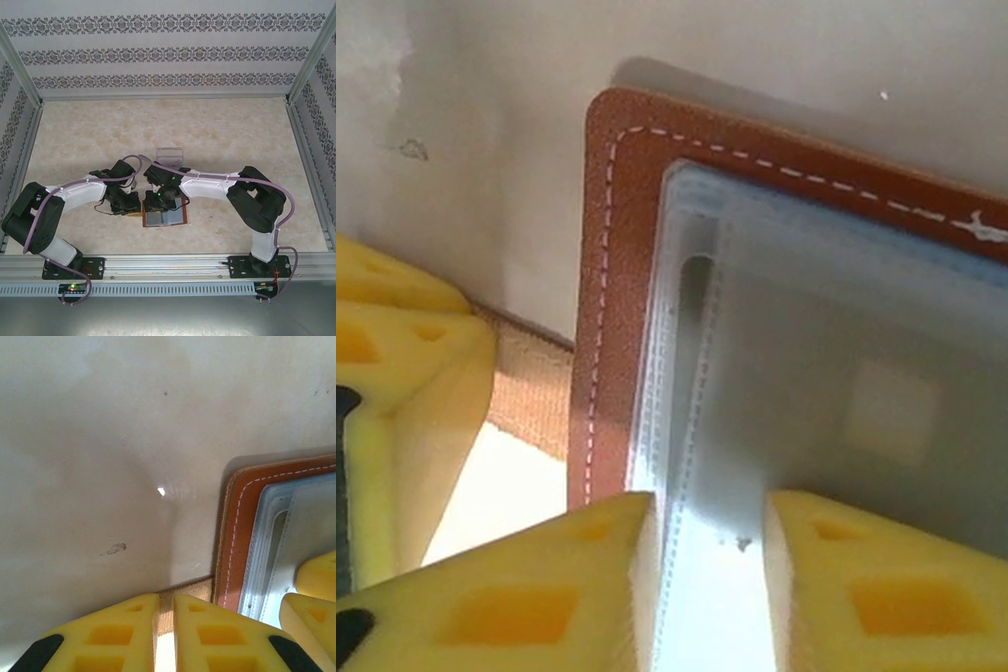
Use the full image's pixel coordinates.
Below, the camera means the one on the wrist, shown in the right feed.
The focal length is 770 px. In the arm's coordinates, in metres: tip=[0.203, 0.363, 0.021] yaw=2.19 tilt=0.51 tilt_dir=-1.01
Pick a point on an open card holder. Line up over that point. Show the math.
Open card holder: pixel (616, 268)
Spot straight below the gripper: (740, 490)
Gap right in the picture ≈ -0.019 m
Gap up in the picture ≈ 0.026 m
Picture right, in the arm's axes = (cos(yaw), sin(yaw)) = (cos(2.19), sin(2.19)) = (-0.580, 0.814)
Picture up, in the arm's axes = (-sin(yaw), cos(yaw)) = (-0.814, -0.580)
Move = gap right × picture right + gap up × picture up = -0.019 × (-0.580, 0.814) + 0.026 × (-0.814, -0.580) = (-0.010, -0.031) m
Goal = tip + move = (0.203, 0.363) + (-0.010, -0.031) = (0.193, 0.332) m
Length of the move = √((-0.010)² + (-0.031)²) = 0.033 m
Already lined up (within 0.02 m)? 0.033 ≥ 0.02, so no
